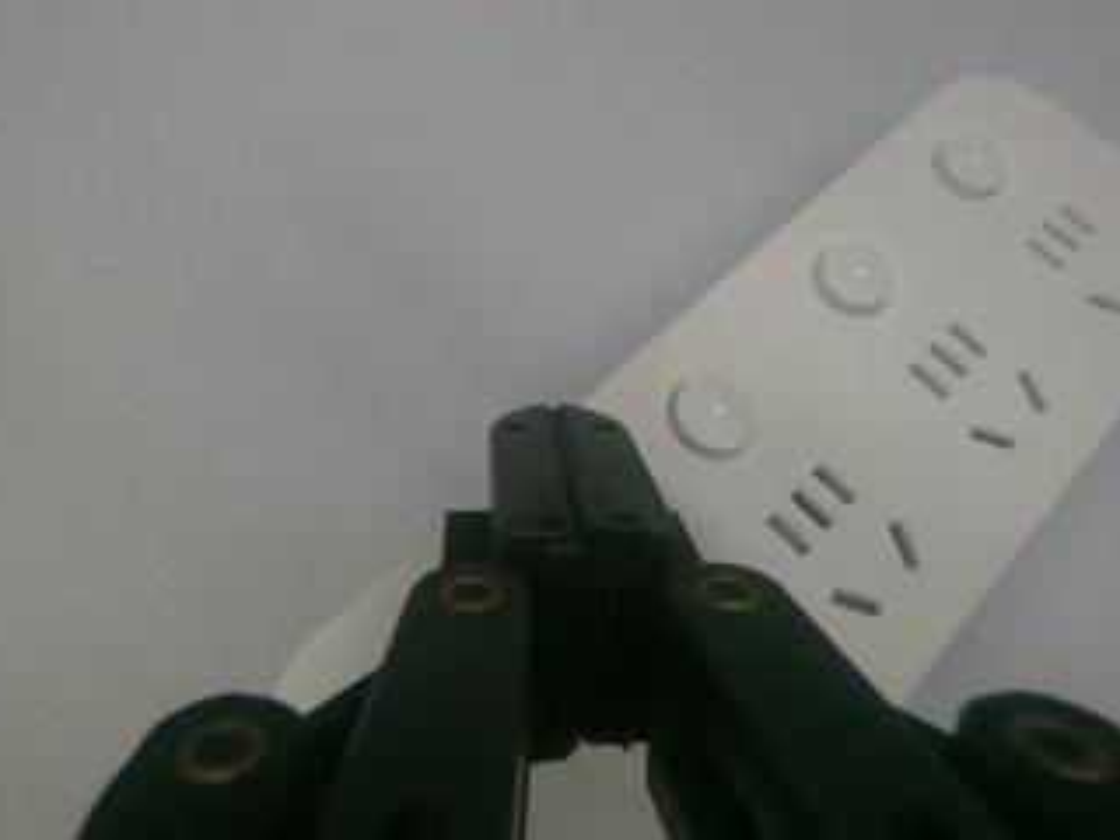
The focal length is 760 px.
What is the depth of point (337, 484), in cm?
15.5
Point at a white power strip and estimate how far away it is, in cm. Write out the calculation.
Position in the image: (873, 404)
Endpoints: (771, 243), (1073, 475)
Span in pixels = √((1073 - 771)² + (475 - 243)²) = 381 px
Actual span ≈ 6.9 cm
Distance = focal length · actual span / span in pixels = 760 · 6.9 / 381 = 13.8 cm
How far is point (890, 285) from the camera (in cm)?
14.9
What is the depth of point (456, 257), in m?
0.179
